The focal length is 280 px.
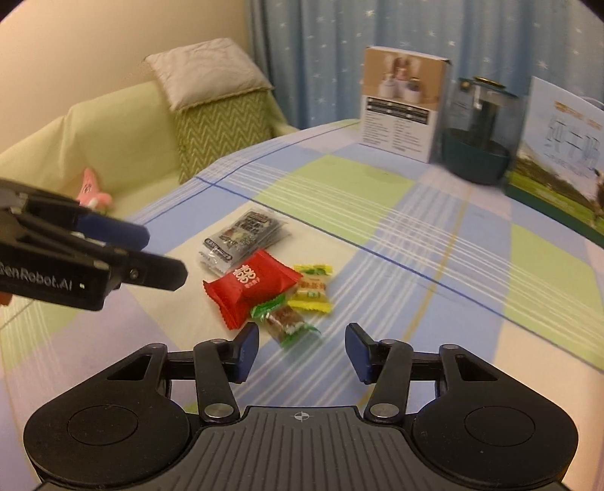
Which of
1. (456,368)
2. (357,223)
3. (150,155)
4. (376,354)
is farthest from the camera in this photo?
(150,155)

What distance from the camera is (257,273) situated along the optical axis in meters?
0.206

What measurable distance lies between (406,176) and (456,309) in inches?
9.42

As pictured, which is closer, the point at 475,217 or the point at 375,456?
the point at 375,456

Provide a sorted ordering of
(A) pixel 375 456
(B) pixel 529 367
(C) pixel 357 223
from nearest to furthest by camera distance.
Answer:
(A) pixel 375 456 < (B) pixel 529 367 < (C) pixel 357 223

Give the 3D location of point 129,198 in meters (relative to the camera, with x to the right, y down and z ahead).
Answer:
(-0.763, -0.282, 1.086)

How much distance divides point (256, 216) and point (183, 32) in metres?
1.371

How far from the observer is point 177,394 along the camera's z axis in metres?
0.157

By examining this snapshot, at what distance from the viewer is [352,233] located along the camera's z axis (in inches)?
11.07

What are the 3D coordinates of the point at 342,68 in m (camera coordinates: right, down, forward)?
(0.167, -0.751, 0.914)

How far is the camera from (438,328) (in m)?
0.194

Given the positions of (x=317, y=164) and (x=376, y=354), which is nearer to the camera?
(x=376, y=354)

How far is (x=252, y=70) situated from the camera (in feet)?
3.236

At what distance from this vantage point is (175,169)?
1.159 m

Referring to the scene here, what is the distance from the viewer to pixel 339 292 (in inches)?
8.88

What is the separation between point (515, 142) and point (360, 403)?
430 mm

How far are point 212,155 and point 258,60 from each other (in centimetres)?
63.8

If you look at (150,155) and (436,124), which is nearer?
(436,124)

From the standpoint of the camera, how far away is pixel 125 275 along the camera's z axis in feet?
0.404

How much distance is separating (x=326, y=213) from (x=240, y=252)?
0.378 ft

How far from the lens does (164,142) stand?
3.425ft

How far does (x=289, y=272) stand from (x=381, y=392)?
15.6cm

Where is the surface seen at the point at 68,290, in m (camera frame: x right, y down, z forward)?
(-0.088, 0.011, 0.081)
